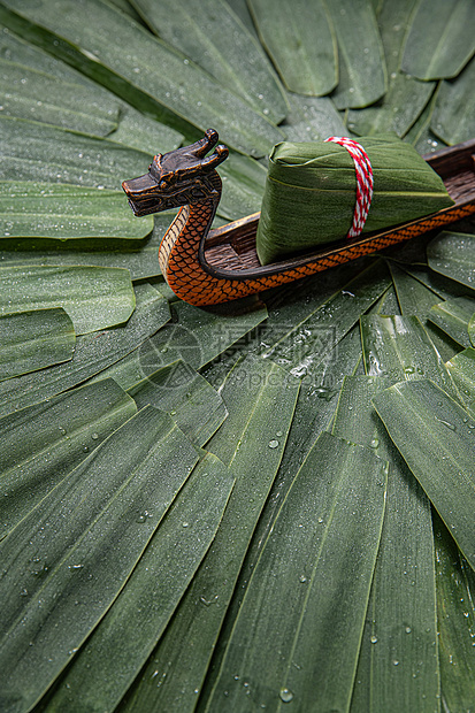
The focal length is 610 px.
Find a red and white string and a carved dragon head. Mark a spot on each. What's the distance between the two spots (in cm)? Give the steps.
Red and white string: pixel (360, 182), depth: about 29.0 cm
Carved dragon head: pixel (177, 177), depth: about 25.6 cm
Offset across the image: about 8.4 cm
Depth offset = 29.0 - 25.6 = 3.4 cm
Straight-line distance = sqrt(offset across the image^2 + depth offset^2) = sqrt(8.4^2 + 3.4^2) = 9.1 cm
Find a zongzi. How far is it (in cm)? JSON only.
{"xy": [332, 193], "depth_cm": 28.6}
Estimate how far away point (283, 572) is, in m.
0.23
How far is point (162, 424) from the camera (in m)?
0.26
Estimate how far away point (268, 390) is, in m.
0.27
